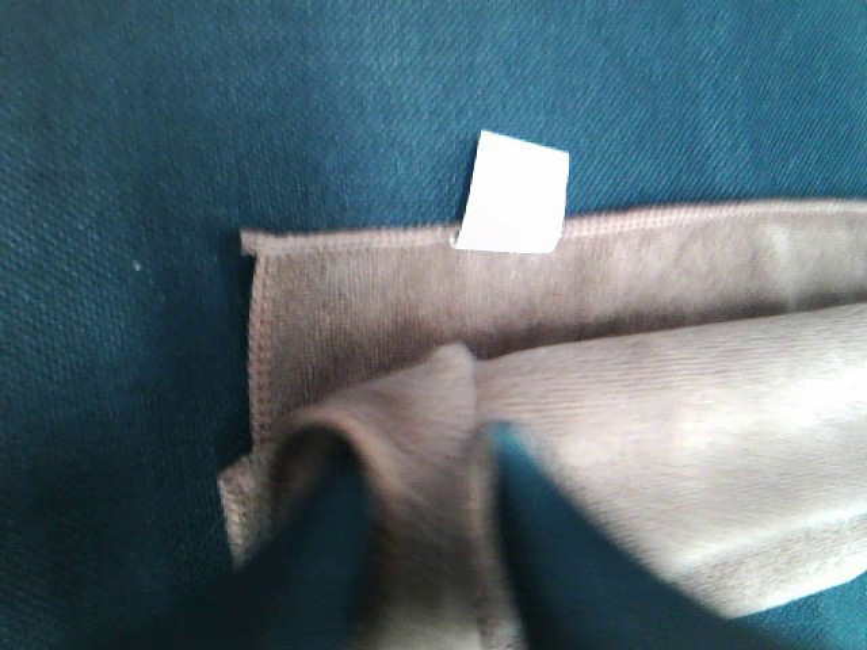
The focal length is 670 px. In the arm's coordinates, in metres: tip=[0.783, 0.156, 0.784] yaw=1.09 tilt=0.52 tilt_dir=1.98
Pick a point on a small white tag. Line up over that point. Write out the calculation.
Small white tag: at (511, 194)
Going straight down, the gripper lands at: (357, 426)
Error right in the picture: about 0.044 m
Error up in the picture: about 0.062 m
Picture right, in the arm's axes = (cos(yaw), sin(yaw)) = (cos(1.09), sin(1.09)) = (0.462, 0.887)
Picture up, in the arm's axes = (-sin(yaw), cos(yaw)) = (-0.887, 0.462)
Move = error right * picture right + error up * picture up = 0.044 * (0.462, 0.887) + 0.062 * (-0.887, 0.462) = (-0.035, 0.068) m
Goal = tip + move = (0.783, 0.156) + (-0.035, 0.068) = (0.748, 0.224) m
Length of the move = sqrt((-0.035)^2 + 0.068^2) = 0.076 m
Lined up already (within 0.02 m)? 0.076 >= 0.02, so no
